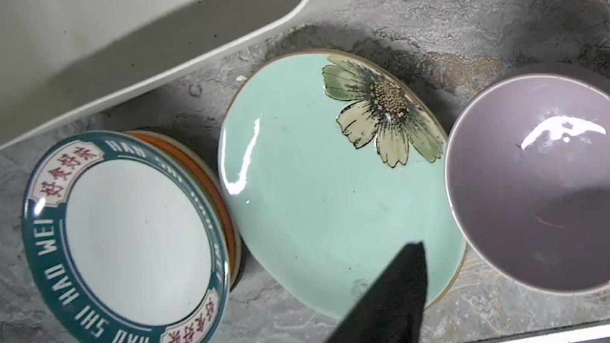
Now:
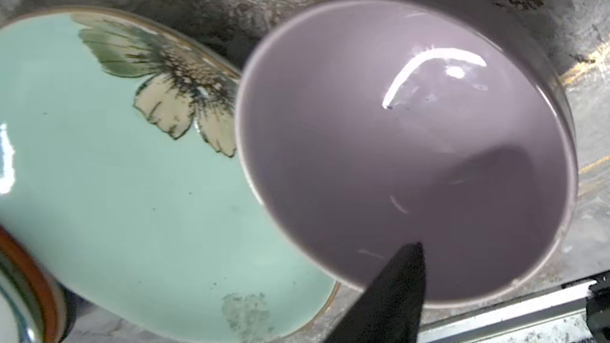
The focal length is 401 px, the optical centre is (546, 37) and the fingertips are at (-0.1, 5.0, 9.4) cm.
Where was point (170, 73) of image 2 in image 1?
[369, 101]
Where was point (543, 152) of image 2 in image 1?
out of view
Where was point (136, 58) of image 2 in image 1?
[351, 87]
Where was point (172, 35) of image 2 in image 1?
[389, 77]
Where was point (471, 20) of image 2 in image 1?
out of view
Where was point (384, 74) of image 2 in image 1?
[531, 125]
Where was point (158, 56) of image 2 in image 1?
[367, 88]
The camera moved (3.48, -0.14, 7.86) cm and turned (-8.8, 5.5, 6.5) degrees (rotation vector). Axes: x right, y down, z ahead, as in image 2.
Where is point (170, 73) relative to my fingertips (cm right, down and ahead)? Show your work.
Match in image 1: (369, 101)
Lens distortion: small
Corrected for the turn = (369, 101) rotated by (8.8, -5.5, -6.5) degrees = (330, 63)
Parallax in x = 330 - 170 = 160 px
Pixels from centre = 330 - 546 = -216 px
Depth = (focal length · move right - pixels from centre · move ahead) / parallax = (401 · 3.48 - (-216) · 7.86) / 160 = (1395.48 - (-1697.76)) / 160 = 3093.24 / 160 = 19.3 cm
Right of the camera = (x - centre x) · depth / focal length = (170 - 546) · 19.3 / 401 = -18.1 cm
Down from the camera = (y - centre y) · depth / focal length = (73 - 37) · 19.3 / 401 = 1.7 cm
Offset = (right, down, depth) - fingertips = (-18.1, 1.7, 19.3) - (-0.1, 5.0, 9.4) = (-18.0, -3.3, 9.9) cm
Between the fingers? no
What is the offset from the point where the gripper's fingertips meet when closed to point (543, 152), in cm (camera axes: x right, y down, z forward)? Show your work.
Match in image 1: out of view, so can't triangulate
Depth ≈ 16.5 cm
Right of the camera ≈ -0.1 cm
Down from the camera ≈ 4.4 cm
Offset = (right, down, depth) - fingertips = (-0.1, 4.4, 16.5) - (-0.1, 5.0, 9.4) = (0.0, -0.6, 7.1) cm
Between the fingers? no
